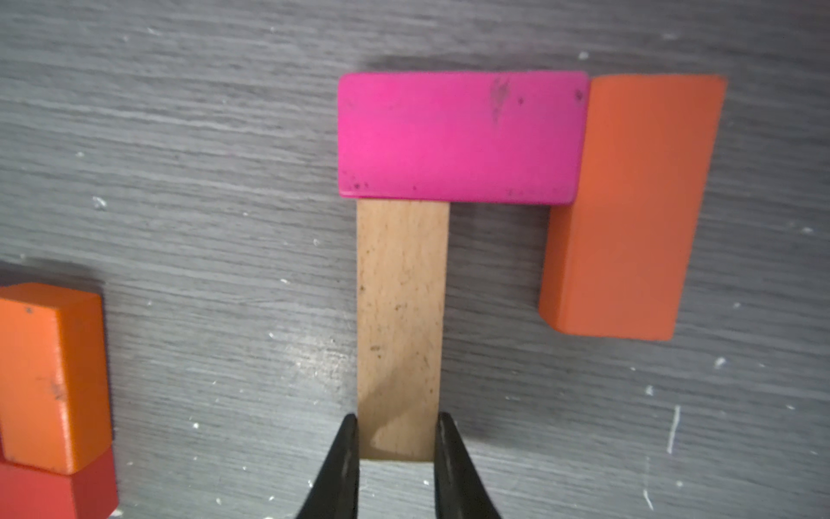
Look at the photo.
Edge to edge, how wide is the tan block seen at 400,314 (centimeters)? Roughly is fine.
2
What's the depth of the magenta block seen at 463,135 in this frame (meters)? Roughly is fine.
0.07
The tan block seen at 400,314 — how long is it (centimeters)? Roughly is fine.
7
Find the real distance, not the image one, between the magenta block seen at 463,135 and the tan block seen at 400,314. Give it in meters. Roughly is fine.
0.04
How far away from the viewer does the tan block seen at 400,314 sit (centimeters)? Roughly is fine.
8
